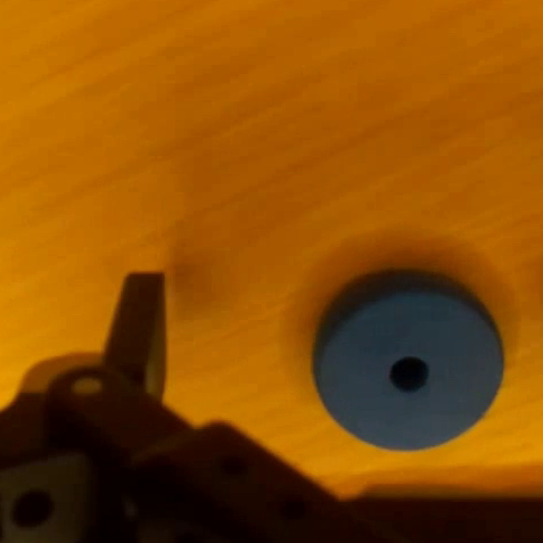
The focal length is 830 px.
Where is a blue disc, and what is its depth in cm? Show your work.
Position in the image: (409, 346)
Edges: (313, 360), (502, 360)
Span in pixels = 502 - 313 = 189 px
Physical span: about 3.8 cm
Distance = focal length * physical span / span in pixels = 830 * 3.8 / 189 = 16.7 cm
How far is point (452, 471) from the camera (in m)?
0.189
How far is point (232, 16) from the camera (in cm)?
15.6
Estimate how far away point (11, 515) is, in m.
0.112
